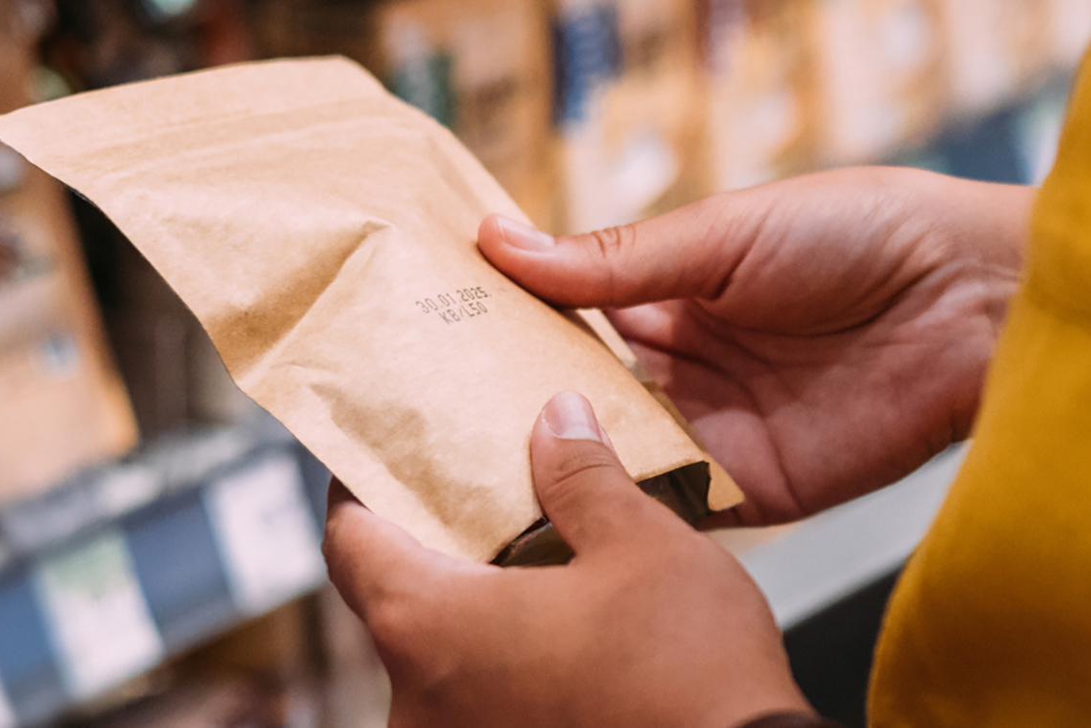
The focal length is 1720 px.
<question>Judging from the image, how far is the price label on shelf seen at (98,615) from the paper packaging seen at (358,287)? A rough figure will do.</question>
<answer>That's roughly 31 cm.</answer>
<question>Judging from the image, how far is point (112,555) from point (866,456)? A rough figure will do.</question>
<answer>That's roughly 30 cm.</answer>
<question>Judging from the image, how far is point (843,283) from point (291,30)? A rough figure will do.</question>
<answer>That's roughly 29 cm.</answer>
